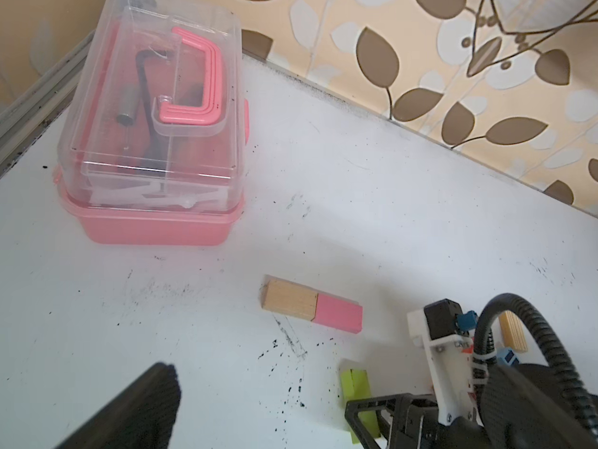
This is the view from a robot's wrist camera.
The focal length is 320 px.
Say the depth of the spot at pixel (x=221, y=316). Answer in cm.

35.7 cm

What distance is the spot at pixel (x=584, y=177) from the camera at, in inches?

26.0 in

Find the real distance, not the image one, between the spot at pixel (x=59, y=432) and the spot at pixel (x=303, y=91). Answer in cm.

51.5 cm

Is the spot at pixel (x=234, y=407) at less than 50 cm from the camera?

yep

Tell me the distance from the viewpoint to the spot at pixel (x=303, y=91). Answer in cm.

57.4 cm

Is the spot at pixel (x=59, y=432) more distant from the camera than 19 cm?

yep

